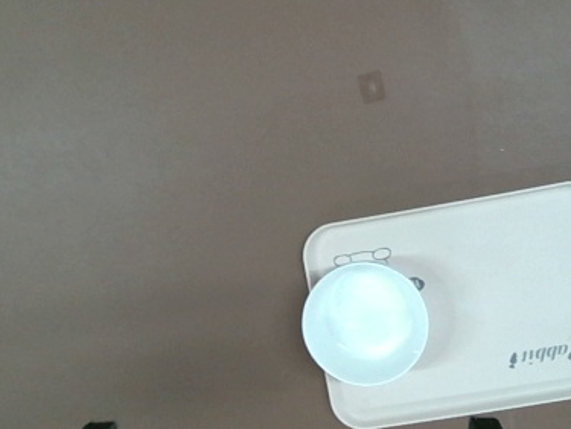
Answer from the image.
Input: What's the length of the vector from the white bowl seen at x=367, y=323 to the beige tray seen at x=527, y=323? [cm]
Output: 16.4
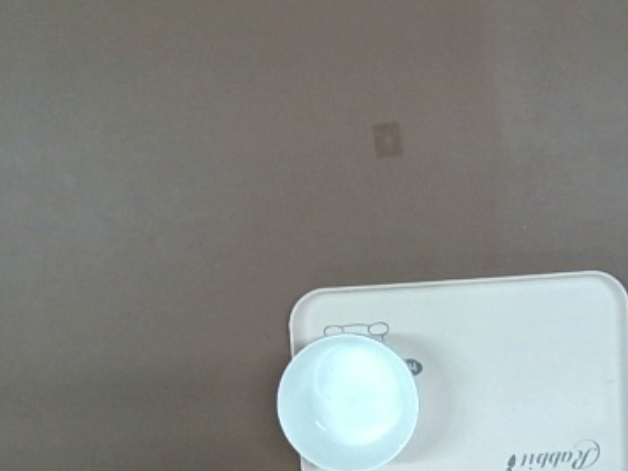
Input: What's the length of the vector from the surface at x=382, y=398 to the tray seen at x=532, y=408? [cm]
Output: 13.8
